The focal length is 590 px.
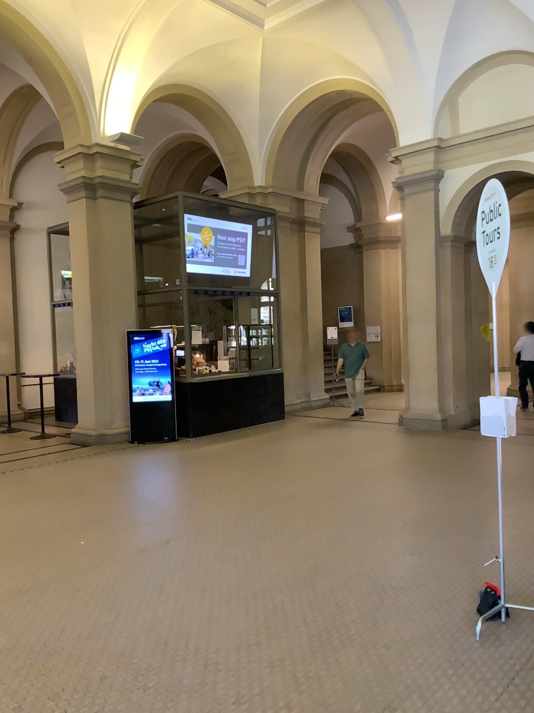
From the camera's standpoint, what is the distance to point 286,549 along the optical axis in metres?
4.52

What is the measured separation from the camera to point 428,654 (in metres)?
2.99

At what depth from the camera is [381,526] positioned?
4.91 meters

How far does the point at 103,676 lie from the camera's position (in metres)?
2.90

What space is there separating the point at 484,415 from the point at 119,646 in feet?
7.67

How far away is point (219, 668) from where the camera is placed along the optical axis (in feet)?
9.68

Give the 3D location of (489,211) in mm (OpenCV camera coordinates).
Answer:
(1216, -744, 3215)

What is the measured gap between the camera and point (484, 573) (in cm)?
386

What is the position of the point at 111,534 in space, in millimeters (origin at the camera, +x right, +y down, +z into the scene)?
(-1285, 1545, 4918)

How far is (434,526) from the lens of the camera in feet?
15.8

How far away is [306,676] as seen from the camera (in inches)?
113

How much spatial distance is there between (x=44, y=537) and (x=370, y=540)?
2.64 meters

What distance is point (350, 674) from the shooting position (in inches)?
113

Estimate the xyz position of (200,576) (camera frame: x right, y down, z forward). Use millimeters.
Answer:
(-448, 1555, 4043)
